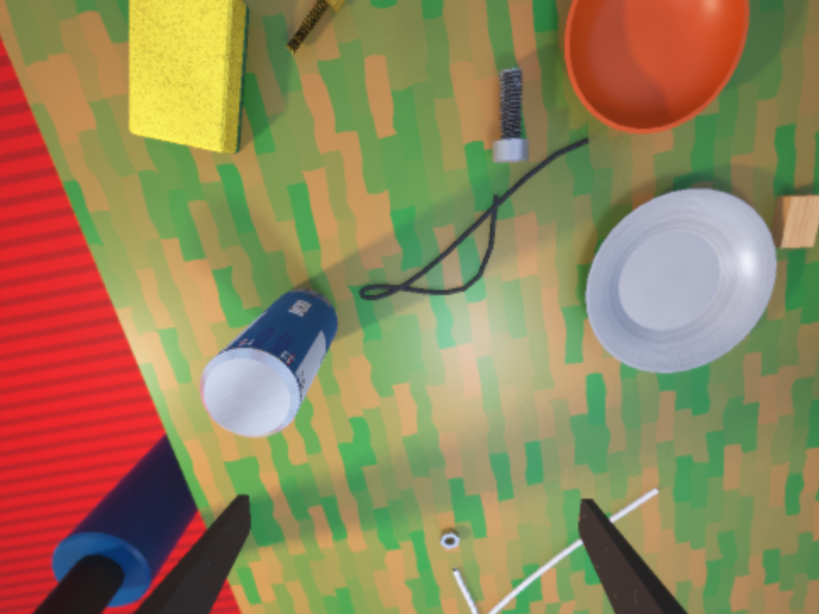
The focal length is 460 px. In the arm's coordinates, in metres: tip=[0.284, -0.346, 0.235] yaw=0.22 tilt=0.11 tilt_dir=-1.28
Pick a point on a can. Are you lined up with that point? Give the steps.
Can: at (270, 365)
Going straight down, the gripper lands at: (416, 303)
Gap right in the image: about -0.075 m
Gap up in the image: about 0.003 m
Image right, in the arm's axes = (cos(yaw), sin(yaw)) = (cos(0.22), sin(0.22)) = (0.976, 0.218)
Image up, in the arm's axes = (-sin(yaw), cos(yaw)) = (-0.218, 0.976)
Move = gap right * image right + gap up * image up = -0.075 * (0.976, 0.218) + 0.003 * (-0.218, 0.976) = (-0.074, -0.013) m
Target = tip + move = (0.284, -0.346) + (-0.074, -0.013) = (0.210, -0.359) m
Distance to move = sqrt((-0.074)^2 + (-0.013)^2) = 0.075 m
Lined up (within 0.02 m)? 0.075 >= 0.02, so no
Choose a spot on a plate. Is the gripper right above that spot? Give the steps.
Plate: at (680, 280)
Going straight down, the gripper lands at: (416, 303)
Gap right in the image: about 0.206 m
Gap up in the image: about 0.023 m
Image right, in the arm's axes = (cos(yaw), sin(yaw)) = (cos(0.22), sin(0.22)) = (0.976, 0.218)
Image up, in the arm's axes = (-sin(yaw), cos(yaw)) = (-0.218, 0.976)
Move = gap right * image right + gap up * image up = 0.206 * (0.976, 0.218) + 0.023 * (-0.218, 0.976) = (0.196, 0.067) m
Target = tip + move = (0.284, -0.346) + (0.196, 0.067) = (0.480, -0.279) m
Distance to move = sqrt(0.196^2 + 0.067^2) = 0.207 m
Lined up (within 0.02 m)? 0.207 >= 0.02, so no
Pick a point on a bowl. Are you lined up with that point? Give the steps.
Bowl: at (651, 58)
Going straight down, the gripper lands at: (416, 303)
Gap right in the image: about 0.156 m
Gap up in the image: about 0.174 m
Image right, in the arm's axes = (cos(yaw), sin(yaw)) = (cos(0.22), sin(0.22)) = (0.976, 0.218)
Image up, in the arm's axes = (-sin(yaw), cos(yaw)) = (-0.218, 0.976)
Move = gap right * image right + gap up * image up = 0.156 * (0.976, 0.218) + 0.174 * (-0.218, 0.976) = (0.114, 0.204) m
Target = tip + move = (0.284, -0.346) + (0.114, 0.204) = (0.398, -0.142) m
Distance to move = sqrt(0.114^2 + 0.204^2) = 0.234 m
Lined up (within 0.02 m)? 0.234 >= 0.02, so no
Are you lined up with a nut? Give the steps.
Nut: at (453, 538)
Going straight down, the gripper lands at: (416, 303)
Gap right in the image: about 0.039 m
Gap up in the image: about -0.233 m
Image right, in the arm's axes = (cos(yaw), sin(yaw)) = (cos(0.22), sin(0.22)) = (0.976, 0.218)
Image up, in the arm's axes = (-sin(yaw), cos(yaw)) = (-0.218, 0.976)
Move = gap right * image right + gap up * image up = 0.039 * (0.976, 0.218) + (-0.233) * (-0.218, 0.976) = (0.089, -0.219) m
Target = tip + move = (0.284, -0.346) + (0.089, -0.219) = (0.373, -0.565) m
Distance to move = sqrt(0.089^2 + (-0.219)^2) = 0.236 m
Lined up (within 0.02 m)? 0.236 >= 0.02, so no
